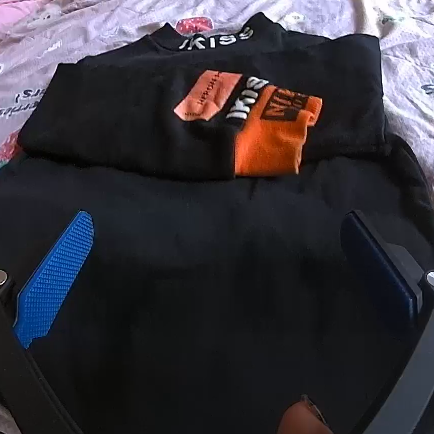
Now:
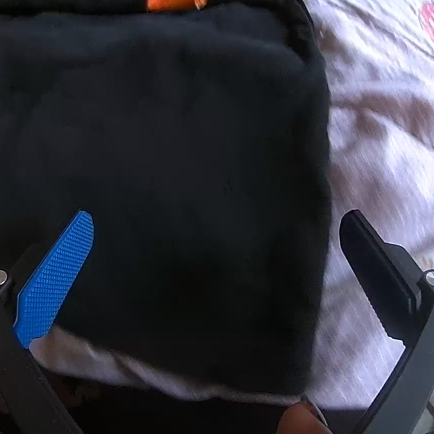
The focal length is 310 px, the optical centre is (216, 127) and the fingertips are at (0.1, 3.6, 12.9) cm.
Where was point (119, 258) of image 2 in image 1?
out of view
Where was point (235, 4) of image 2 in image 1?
[338, 161]
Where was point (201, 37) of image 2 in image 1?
[317, 227]
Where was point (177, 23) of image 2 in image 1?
[280, 202]
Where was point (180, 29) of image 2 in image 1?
[288, 214]
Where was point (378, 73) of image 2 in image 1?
out of view
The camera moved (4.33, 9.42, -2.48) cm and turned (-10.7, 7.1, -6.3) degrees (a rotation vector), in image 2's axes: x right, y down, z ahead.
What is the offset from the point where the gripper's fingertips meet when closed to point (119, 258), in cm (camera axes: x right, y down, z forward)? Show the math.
Match in image 1: out of view, so can't triangulate
Estimated depth ~ 13.5 cm
Right of the camera ~ -4.7 cm
Down from the camera ~ 6.3 cm
Offset = (right, down, depth) - fingertips = (-4.7, 6.3, 13.5) - (0.1, 3.6, 12.9) = (-4.8, 2.7, 0.6) cm
Between the fingers? no
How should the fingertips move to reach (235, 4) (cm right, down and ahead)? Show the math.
Match in image 1: (338, 161)
Lens distortion: too large to triangulate
Estimated depth ~ 24.2 cm
Right of the camera ~ 1.5 cm
Down from the camera ~ -10.2 cm
Offset = (right, down, depth) - fingertips = (1.5, -10.2, 24.2) - (0.1, 3.6, 12.9) = (1.4, -13.8, 11.3) cm
Between the fingers? no
